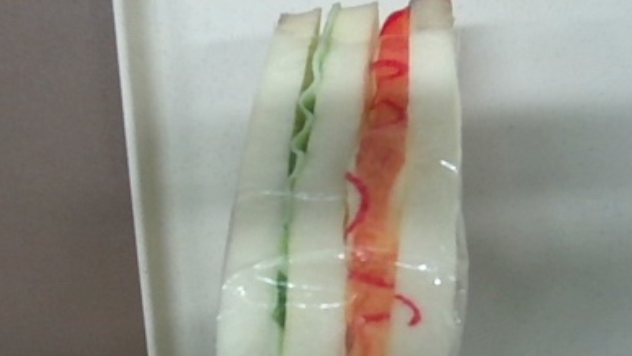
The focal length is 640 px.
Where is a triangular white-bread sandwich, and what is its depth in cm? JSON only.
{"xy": [338, 324], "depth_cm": 13.0}
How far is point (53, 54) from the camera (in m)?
0.213
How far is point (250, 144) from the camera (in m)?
0.148
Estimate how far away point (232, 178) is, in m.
0.221
